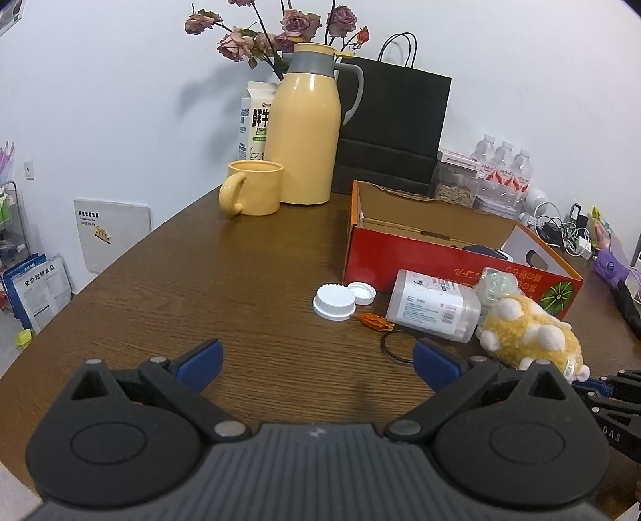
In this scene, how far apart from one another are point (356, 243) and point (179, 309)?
18.5cm

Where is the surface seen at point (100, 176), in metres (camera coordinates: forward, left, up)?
(0.830, 0.784, 0.328)

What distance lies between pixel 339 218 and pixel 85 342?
0.428 meters

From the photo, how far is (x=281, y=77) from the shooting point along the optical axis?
55.6 centimetres

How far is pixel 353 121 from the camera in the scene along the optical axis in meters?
0.611

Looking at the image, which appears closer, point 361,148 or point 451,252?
point 451,252

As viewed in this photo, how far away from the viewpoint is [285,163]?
0.513m

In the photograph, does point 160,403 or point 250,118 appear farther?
point 250,118

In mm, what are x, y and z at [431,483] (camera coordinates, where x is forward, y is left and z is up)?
(41, -20, -39)

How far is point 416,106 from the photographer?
568mm

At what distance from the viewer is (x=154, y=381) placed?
0.248 feet

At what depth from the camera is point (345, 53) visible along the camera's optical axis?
0.452m

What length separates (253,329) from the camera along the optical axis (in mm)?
253

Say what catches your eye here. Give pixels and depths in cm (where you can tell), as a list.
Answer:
- white lid (334,301): 27.6 cm
- yellow thermos (302,132): 48.8 cm
- brown wooden table (200,289): 29.1 cm
- small cap (360,293): 30.4 cm
- black ring (396,345)
- clear plastic jar (432,307)

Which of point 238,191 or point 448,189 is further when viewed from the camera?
point 448,189

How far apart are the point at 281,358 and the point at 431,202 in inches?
15.39

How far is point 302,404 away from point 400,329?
0.414 feet

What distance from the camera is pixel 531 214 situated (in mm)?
694
